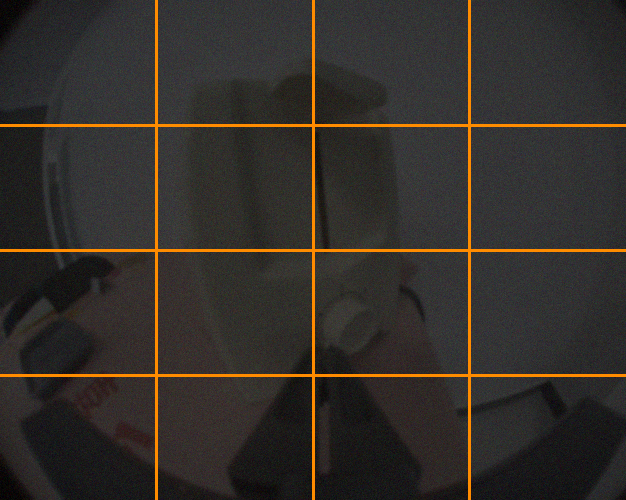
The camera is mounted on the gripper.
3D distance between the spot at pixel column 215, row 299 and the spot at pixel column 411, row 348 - 13.3 centimetres
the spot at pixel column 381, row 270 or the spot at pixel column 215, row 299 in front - the spot at pixel column 215, row 299
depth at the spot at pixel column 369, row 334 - 9.6 centimetres
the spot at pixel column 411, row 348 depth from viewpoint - 11.9 centimetres
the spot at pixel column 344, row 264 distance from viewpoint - 9.4 centimetres
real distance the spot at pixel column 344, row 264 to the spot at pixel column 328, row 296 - 1.8 centimetres
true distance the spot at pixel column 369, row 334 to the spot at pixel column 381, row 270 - 3.9 centimetres
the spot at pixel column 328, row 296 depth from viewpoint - 9.1 centimetres
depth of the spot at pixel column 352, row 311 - 8.8 centimetres
